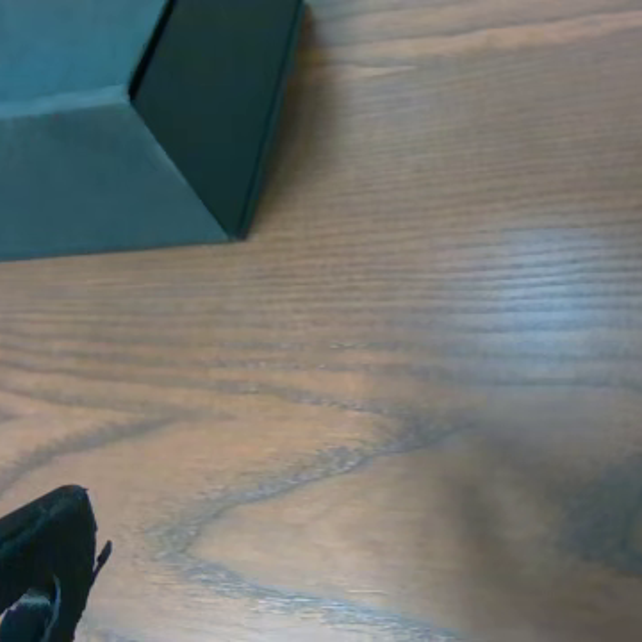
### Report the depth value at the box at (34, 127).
0.205 m

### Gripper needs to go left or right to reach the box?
left

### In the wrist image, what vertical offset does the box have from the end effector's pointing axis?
0.048 m up

